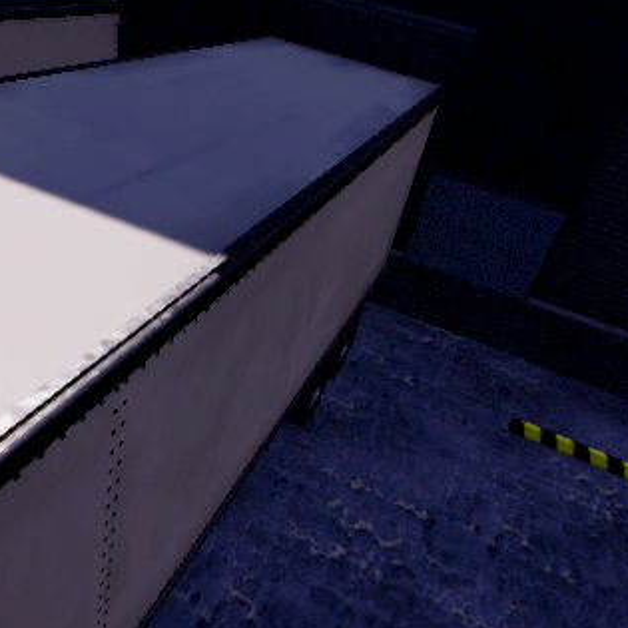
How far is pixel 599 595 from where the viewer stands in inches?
288

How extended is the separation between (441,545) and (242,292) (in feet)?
16.4

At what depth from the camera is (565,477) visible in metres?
8.90

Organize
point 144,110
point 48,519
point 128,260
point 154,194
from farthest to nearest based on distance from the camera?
point 144,110, point 154,194, point 128,260, point 48,519

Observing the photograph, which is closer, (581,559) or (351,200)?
(351,200)

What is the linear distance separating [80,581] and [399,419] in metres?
6.62

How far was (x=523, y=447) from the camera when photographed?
30.3 ft

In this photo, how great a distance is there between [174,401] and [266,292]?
1166mm

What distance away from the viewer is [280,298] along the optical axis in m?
4.60

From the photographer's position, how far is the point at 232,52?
25.8ft

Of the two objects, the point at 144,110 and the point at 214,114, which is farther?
the point at 214,114

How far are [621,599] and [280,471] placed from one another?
162 inches

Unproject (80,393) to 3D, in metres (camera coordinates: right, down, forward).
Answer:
(-0.86, 0.29, 2.27)

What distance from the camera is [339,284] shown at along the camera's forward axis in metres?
6.83

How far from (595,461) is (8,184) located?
8571 millimetres

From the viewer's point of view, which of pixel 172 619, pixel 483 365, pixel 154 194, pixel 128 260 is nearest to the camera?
pixel 128 260

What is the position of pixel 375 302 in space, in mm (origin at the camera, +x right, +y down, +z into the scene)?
(1026, -181, 11089)

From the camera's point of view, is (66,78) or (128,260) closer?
(128,260)

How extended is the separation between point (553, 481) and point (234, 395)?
237 inches

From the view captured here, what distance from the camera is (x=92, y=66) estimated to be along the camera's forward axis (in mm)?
5854

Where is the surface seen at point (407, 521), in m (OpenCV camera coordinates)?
(1.09, 2.47, 7.56)

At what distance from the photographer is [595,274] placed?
978cm

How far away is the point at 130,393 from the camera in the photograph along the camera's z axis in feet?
8.89
